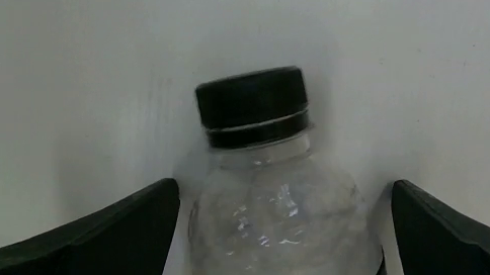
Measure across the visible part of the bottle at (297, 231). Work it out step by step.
Real size ≈ 5.5 cm
Edge pixels: (189, 249), (365, 220)
Apparent size = √((365 - 189)² + (249 - 220)²) = 178 px
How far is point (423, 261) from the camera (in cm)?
11.0
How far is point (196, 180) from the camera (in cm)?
14.9
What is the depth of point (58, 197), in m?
0.153
